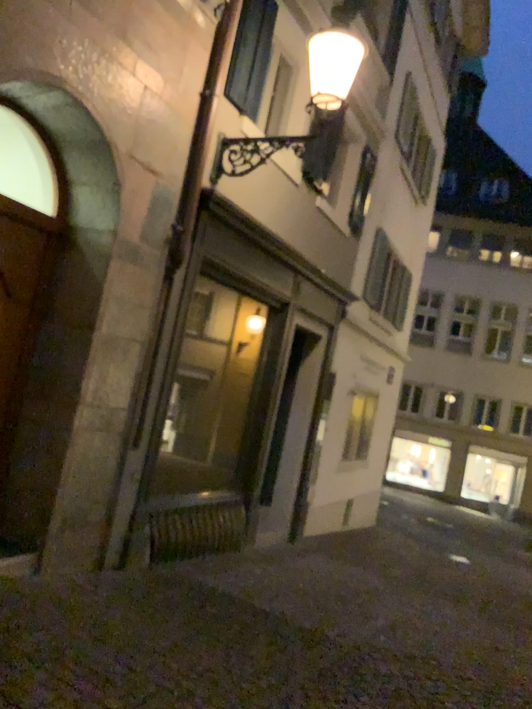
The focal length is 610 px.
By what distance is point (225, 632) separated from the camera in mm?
3976

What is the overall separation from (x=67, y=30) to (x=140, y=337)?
2.14 meters

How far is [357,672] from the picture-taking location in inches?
156

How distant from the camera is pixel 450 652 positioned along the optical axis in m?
4.68

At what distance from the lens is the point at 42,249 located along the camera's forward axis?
432 cm

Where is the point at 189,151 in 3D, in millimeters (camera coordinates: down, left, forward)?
(-1626, 617, 4816)

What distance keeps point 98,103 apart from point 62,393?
1.98 m

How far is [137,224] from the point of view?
4.51 metres

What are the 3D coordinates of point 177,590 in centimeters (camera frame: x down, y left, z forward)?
(177, 66, 457)

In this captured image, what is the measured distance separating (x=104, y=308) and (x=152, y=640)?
219cm

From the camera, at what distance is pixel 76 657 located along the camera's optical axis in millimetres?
3043

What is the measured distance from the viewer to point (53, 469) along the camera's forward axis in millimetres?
4226

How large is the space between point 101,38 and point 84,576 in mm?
3608

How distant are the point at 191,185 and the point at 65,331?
1.57 m

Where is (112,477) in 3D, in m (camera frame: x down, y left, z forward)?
(0.95, 1.18, 4.66)

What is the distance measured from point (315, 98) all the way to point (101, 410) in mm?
2961

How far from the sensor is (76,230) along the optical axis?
4.40 metres

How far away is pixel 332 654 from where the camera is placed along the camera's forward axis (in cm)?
415
